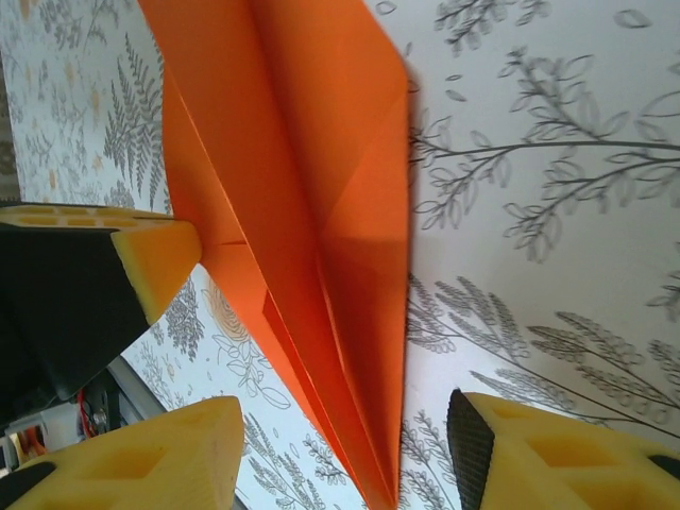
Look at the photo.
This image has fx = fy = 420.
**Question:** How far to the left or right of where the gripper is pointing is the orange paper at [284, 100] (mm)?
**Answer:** left: 20 mm

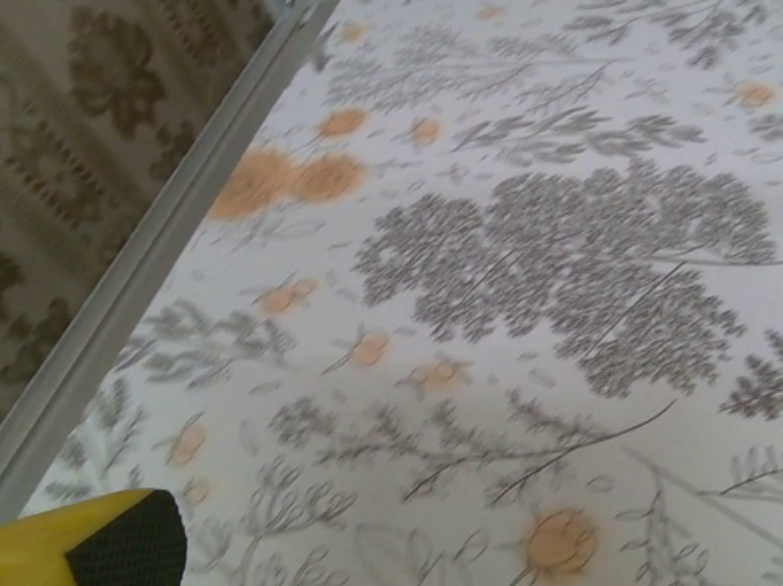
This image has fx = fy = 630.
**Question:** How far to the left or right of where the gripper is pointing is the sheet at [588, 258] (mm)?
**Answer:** right: 40 mm

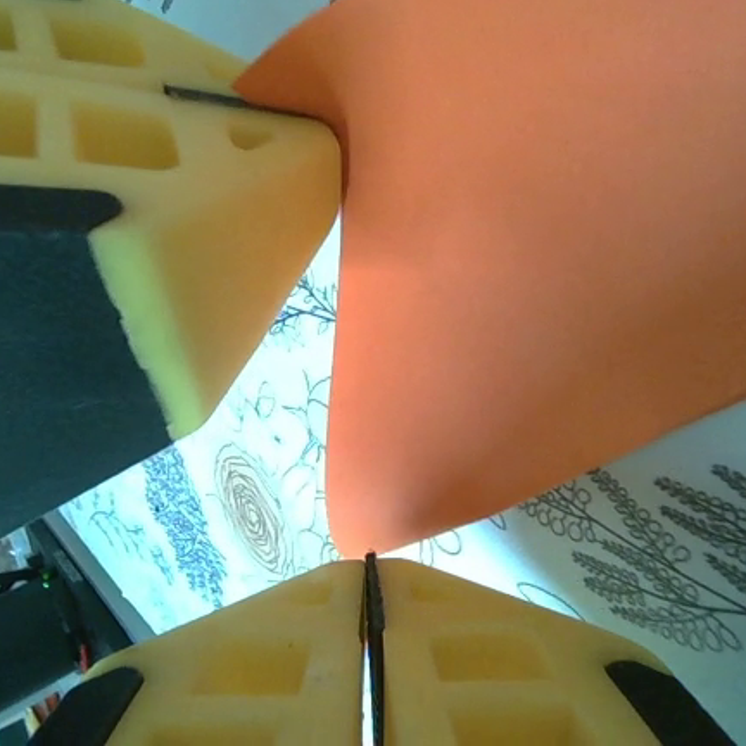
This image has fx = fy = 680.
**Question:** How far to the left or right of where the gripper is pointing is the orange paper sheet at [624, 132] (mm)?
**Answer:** right: 23 mm

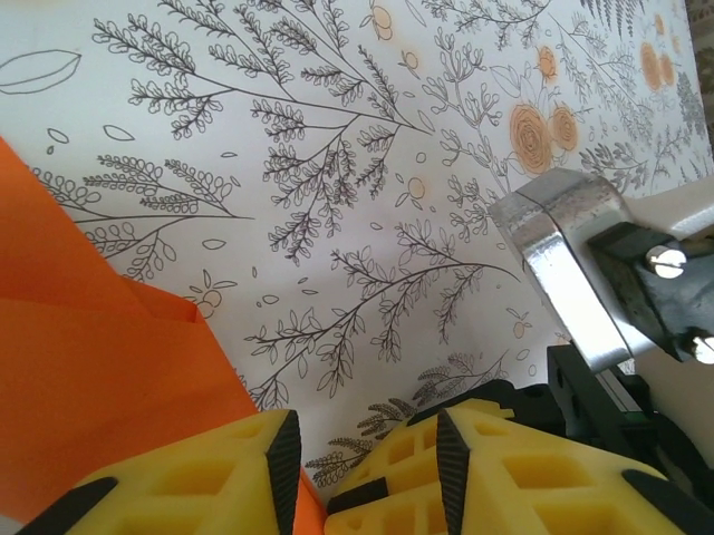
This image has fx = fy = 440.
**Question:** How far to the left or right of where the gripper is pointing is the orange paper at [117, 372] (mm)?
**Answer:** left: 55 mm

